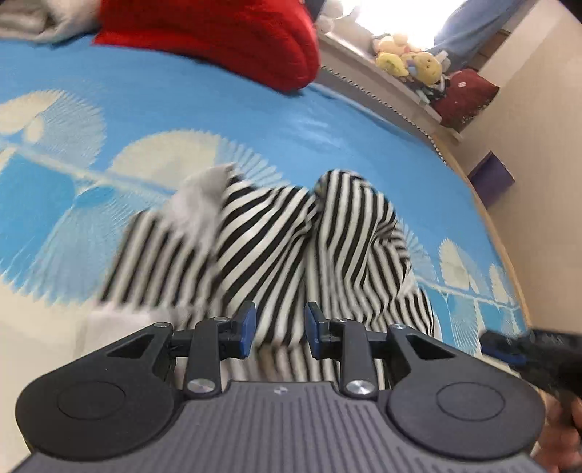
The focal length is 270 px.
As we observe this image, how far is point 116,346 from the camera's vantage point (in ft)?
0.245

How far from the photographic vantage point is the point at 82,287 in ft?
0.659

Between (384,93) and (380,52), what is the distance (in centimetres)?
26.5

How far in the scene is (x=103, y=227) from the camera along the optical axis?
24.1 cm

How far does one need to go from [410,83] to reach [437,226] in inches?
34.40

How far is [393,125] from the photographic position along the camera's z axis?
2.888 ft

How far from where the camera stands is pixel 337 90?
0.820m

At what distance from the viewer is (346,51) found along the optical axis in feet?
2.915

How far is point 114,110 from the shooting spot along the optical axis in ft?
1.080

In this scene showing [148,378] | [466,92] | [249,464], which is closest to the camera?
[249,464]

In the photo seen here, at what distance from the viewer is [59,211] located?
0.718 feet

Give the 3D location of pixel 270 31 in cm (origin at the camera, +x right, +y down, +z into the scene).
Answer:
(-2.9, -45.4, 44.6)

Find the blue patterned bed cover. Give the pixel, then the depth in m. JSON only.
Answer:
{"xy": [218, 109], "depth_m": 0.447}

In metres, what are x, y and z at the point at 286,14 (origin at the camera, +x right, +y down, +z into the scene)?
(0.003, -0.489, 0.423)

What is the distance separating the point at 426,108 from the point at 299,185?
109.4 cm

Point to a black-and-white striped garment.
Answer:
[291, 247]

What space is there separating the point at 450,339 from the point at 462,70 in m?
1.633

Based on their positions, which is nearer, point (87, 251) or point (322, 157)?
point (87, 251)

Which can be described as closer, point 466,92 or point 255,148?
point 255,148
